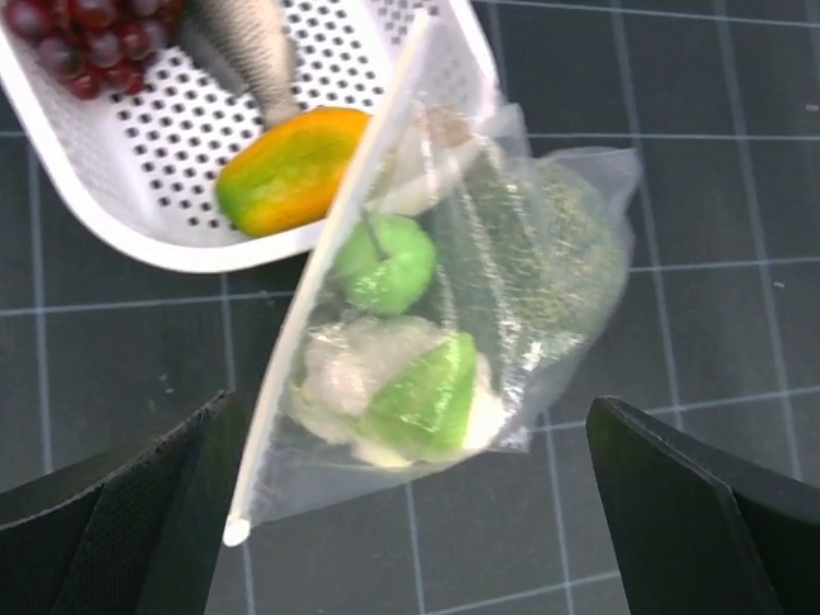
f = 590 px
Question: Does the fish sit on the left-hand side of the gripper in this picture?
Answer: Yes

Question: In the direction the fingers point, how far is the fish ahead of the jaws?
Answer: ~11.6 inches

